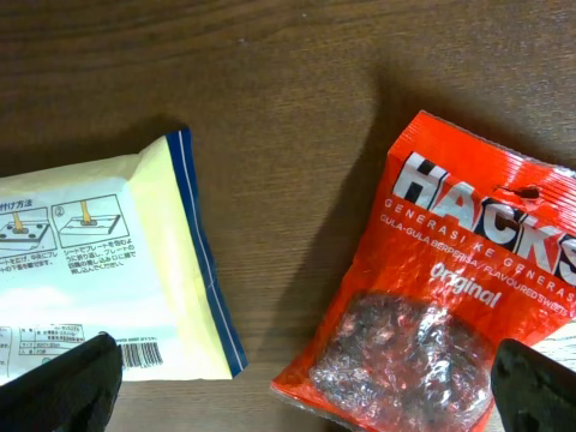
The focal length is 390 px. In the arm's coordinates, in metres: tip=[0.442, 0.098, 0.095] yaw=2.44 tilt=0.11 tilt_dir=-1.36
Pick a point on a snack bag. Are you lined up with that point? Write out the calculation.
Snack bag: at (504, 240)
Going straight down, the gripper lands at: (324, 214)
Error right in the image ≈ 0.073 m
Error up in the image ≈ 0.002 m
Image right, in the arm's axes = (cos(yaw), sin(yaw)) = (cos(2.44), sin(2.44)) = (-0.764, 0.645)
Image up, in the arm's axes = (-sin(yaw), cos(yaw)) = (-0.645, -0.764)
Move = error right * image right + error up * image up = 0.073 * (-0.764, 0.645) + 0.002 * (-0.645, -0.764) = (-0.057, 0.046) m
Goal = tip + move = (0.442, 0.098) + (-0.057, 0.046) = (0.385, 0.144) m
Length of the move = sqrt((-0.057)^2 + 0.046^2) = 0.073 m
Lined up (within 0.02 m)? 0.073 >= 0.02, so no
